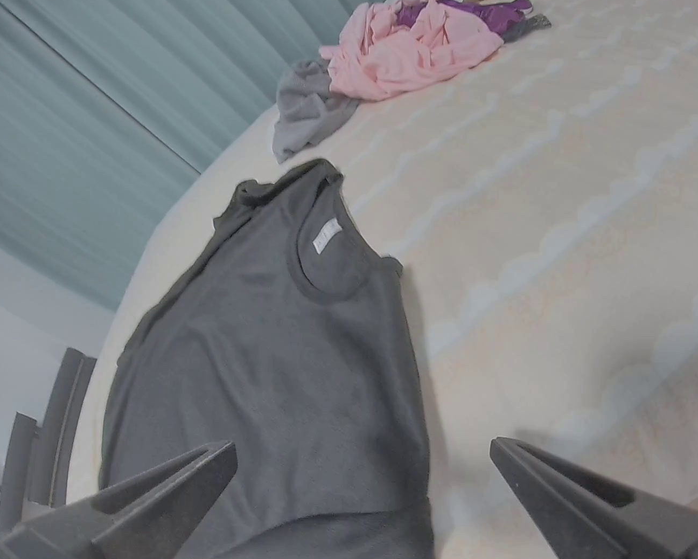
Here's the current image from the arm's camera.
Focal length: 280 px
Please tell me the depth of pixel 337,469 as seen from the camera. 124 mm.
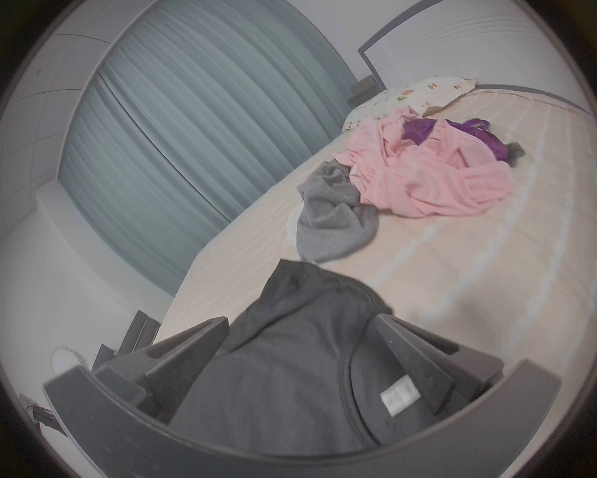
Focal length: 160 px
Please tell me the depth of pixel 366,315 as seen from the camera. 152 mm.
